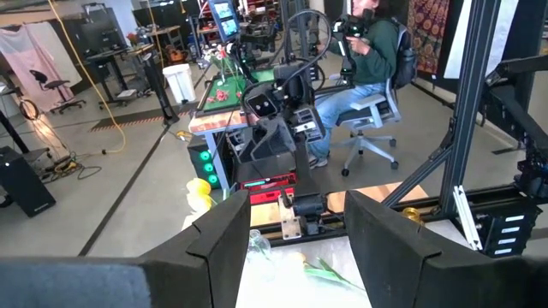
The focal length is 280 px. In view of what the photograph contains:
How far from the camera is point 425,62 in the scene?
3.402 metres

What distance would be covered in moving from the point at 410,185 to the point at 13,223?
348.9 centimetres

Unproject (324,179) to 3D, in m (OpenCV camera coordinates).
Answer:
(0.438, 0.204, 2.478)

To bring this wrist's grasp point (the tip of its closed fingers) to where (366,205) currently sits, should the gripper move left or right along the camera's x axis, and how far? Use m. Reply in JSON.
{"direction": "right", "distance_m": 0.019}

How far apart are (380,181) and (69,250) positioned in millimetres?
2579

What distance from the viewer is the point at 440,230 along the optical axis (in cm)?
71.1

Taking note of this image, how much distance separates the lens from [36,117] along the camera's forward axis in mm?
3625

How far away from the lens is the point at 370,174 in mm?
2439

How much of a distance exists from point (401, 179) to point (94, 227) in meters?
2.654

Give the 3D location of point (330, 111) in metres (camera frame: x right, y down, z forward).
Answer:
(0.432, -0.351, 2.176)

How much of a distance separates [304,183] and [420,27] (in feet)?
11.562

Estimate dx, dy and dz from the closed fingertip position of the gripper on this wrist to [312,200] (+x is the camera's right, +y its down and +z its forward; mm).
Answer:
(80, 91, 579)

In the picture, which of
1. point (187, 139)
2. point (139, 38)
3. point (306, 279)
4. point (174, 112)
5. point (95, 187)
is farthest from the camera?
point (139, 38)

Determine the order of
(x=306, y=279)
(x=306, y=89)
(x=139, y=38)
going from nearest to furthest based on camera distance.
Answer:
(x=306, y=89)
(x=306, y=279)
(x=139, y=38)

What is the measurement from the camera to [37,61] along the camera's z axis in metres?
5.183

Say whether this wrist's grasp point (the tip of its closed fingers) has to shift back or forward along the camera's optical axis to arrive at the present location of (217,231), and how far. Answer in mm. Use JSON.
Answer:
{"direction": "back", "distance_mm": 40}

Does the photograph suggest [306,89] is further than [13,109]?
No

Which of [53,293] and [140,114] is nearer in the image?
[53,293]

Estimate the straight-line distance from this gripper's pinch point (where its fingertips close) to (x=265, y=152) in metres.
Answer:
0.313

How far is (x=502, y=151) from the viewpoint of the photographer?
2428 millimetres

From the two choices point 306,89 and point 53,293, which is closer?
point 53,293

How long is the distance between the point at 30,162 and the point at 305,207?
419.8 centimetres

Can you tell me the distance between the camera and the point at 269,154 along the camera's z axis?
425mm

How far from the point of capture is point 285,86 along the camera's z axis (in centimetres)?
48.6

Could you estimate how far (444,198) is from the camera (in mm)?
719

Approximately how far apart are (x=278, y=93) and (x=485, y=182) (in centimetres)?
236.8

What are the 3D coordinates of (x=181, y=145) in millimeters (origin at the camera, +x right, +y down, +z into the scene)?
(-1207, -145, 3533)
